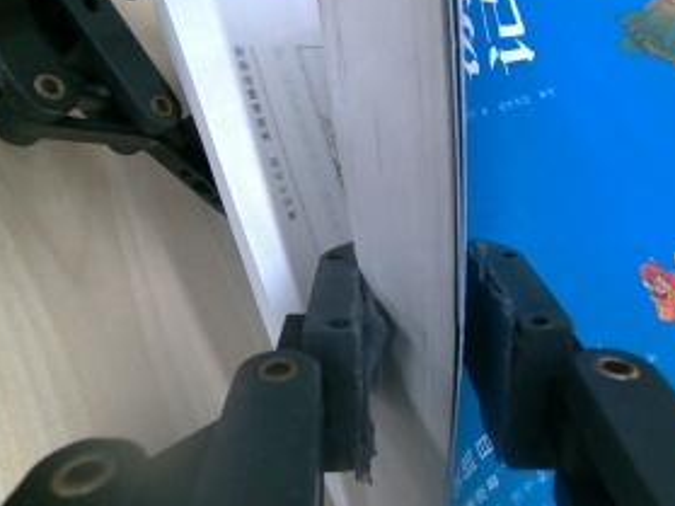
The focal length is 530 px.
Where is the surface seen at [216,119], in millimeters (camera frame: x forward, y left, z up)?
(133, 30, 33)

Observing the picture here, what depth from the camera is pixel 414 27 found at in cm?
7.2

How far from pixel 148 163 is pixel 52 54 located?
0.235 ft

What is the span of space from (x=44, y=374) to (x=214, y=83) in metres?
0.094

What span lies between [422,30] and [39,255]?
14.5cm

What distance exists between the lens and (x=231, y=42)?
0.139 metres

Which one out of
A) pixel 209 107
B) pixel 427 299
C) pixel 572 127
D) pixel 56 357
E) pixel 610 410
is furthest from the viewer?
pixel 572 127

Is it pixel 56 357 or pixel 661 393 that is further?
pixel 56 357

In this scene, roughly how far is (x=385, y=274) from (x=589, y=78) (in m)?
0.176

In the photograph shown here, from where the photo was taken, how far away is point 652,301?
6.79 inches

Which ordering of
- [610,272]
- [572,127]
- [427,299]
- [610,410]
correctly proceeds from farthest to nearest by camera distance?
1. [572,127]
2. [610,272]
3. [427,299]
4. [610,410]

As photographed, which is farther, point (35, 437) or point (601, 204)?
point (601, 204)

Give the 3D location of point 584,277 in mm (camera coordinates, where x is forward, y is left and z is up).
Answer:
(175, -85, -8)

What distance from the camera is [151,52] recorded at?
0.678ft

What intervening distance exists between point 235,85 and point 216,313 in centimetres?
6.8

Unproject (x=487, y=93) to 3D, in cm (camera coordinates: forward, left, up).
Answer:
(20.5, -6.0, 6.3)

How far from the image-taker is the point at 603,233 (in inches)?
7.19

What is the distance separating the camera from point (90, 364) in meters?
0.155

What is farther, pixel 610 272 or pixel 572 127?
pixel 572 127

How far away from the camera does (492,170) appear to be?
0.624 feet

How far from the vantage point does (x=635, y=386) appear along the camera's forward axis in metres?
0.063

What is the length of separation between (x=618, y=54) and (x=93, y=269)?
22.3cm

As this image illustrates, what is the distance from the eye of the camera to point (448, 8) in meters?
0.070
